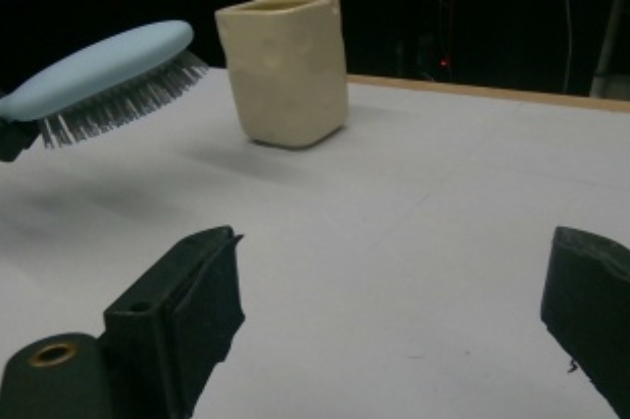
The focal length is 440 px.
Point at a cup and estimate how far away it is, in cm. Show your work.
Pixel: (284, 69)
Edges: (230, 79), (345, 67)
Size in pixels = sqrt((345 - 230)^2 + (79 - 67)^2) = 116 px
Physical size: about 9.5 cm
Distance from the camera = focal length * physical size / size in pixels = 440 * 9.5 / 116 = 36.0 cm
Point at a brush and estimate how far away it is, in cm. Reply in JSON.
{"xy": [100, 65], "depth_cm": 24.4}
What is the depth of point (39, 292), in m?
0.24
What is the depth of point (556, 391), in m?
0.16
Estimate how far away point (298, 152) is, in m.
0.37
